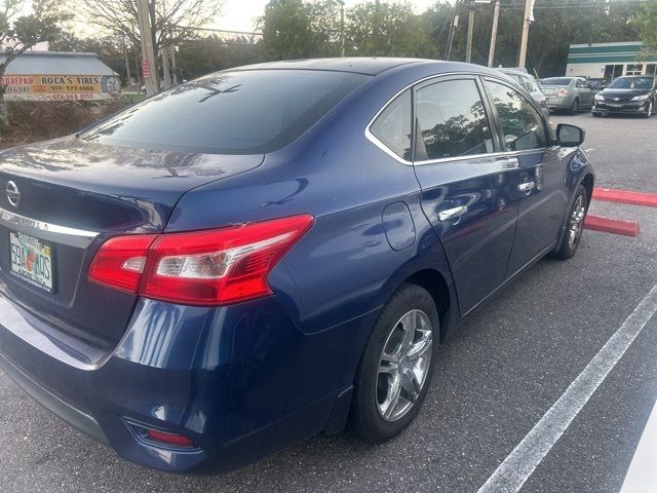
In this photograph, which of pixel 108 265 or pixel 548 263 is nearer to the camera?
pixel 108 265

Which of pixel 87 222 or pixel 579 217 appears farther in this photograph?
pixel 579 217

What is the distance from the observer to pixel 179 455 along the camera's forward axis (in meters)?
1.77

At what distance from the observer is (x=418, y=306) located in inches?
96.0

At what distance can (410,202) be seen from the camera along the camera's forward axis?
2.29 metres

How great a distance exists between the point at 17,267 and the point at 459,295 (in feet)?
6.54

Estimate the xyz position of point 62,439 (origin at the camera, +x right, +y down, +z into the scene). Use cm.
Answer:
(-122, 88, 252)

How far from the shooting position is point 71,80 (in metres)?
16.5

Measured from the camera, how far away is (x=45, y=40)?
12797mm

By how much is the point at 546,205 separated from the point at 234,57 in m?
40.2

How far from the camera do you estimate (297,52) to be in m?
29.4

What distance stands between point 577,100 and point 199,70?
33020 mm

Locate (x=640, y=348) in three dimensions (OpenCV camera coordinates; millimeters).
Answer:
(1871, 613, 3289)

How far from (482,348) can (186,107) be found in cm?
219

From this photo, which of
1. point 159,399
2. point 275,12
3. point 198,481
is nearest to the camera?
point 159,399

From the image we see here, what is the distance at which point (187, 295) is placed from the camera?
1.66 meters

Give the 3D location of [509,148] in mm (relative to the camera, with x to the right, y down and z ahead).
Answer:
(1095, -593, 3311)

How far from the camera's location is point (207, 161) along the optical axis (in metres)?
2.02

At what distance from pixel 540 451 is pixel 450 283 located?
83 cm

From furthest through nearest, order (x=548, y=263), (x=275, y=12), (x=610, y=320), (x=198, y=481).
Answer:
(x=275, y=12)
(x=548, y=263)
(x=610, y=320)
(x=198, y=481)

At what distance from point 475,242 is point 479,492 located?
1.18m

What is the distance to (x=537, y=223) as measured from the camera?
3.65 meters
